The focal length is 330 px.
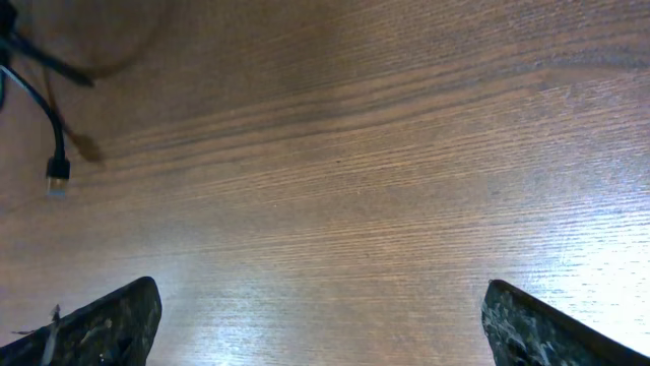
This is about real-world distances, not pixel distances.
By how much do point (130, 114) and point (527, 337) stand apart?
0.29 metres

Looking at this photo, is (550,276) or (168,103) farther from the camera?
(168,103)

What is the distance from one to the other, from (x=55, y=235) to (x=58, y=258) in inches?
0.99

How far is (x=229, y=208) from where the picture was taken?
0.25 metres

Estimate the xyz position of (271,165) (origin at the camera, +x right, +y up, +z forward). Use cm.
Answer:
(-3.6, 1.2, 23.5)

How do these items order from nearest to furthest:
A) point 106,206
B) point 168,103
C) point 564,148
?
point 564,148 → point 168,103 → point 106,206

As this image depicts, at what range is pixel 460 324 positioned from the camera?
216 millimetres

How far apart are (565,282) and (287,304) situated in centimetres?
18.4

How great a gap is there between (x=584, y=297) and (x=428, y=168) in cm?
11.6

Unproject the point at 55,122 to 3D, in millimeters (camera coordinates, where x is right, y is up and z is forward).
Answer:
(-238, 53, 292)

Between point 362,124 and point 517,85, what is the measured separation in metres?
0.09

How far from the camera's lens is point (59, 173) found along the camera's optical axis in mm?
301

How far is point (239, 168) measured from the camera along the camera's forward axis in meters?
0.24

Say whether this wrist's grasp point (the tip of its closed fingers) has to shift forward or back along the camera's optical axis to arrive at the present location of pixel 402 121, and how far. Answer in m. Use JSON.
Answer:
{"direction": "forward", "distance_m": 0.107}

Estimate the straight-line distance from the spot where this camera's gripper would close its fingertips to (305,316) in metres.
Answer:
0.17

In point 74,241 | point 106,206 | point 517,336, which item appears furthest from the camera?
point 74,241

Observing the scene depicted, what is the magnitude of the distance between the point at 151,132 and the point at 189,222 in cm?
7.8

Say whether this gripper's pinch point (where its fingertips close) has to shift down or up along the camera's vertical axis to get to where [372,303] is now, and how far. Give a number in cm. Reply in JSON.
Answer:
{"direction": "down", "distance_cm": 5.1}

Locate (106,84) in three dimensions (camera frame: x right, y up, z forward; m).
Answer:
(-0.177, 0.079, 0.268)

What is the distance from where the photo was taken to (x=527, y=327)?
7.6 cm

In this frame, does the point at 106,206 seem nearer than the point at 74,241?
Yes

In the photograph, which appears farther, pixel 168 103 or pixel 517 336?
pixel 168 103

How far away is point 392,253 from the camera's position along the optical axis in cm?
22.1

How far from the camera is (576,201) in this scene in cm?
18.2

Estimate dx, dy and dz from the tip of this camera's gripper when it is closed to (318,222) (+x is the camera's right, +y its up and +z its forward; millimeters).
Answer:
(-3, 6, 138)

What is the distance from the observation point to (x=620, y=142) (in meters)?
0.17

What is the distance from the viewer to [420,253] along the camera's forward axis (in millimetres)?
215
